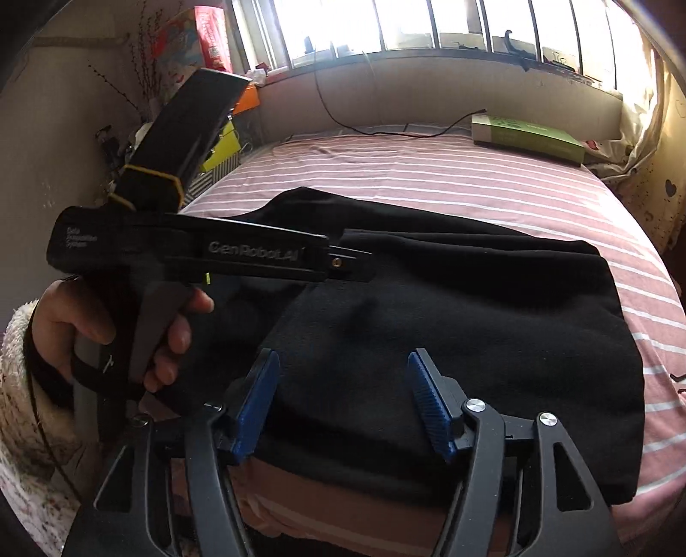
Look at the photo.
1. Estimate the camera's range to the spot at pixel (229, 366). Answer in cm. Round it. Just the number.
16
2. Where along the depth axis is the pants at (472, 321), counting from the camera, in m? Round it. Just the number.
0.15
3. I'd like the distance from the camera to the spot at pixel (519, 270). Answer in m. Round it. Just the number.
0.16
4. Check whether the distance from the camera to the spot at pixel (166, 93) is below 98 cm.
Yes
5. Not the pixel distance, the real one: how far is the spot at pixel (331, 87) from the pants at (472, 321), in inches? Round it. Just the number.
29
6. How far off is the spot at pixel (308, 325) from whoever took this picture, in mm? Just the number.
161
